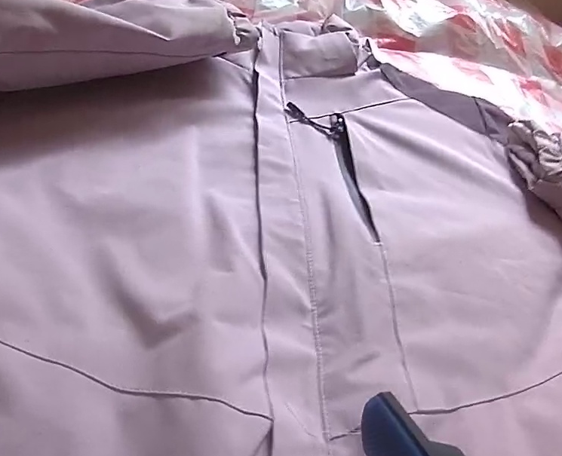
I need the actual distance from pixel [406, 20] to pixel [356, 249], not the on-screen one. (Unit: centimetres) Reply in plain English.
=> approx 46.2 cm
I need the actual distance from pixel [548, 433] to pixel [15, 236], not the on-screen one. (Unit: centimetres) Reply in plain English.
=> approx 29.4 cm
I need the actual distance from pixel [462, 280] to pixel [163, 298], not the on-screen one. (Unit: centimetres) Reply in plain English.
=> approx 17.1 cm
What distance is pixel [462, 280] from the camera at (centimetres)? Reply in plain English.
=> Its depth is about 26.0 cm.
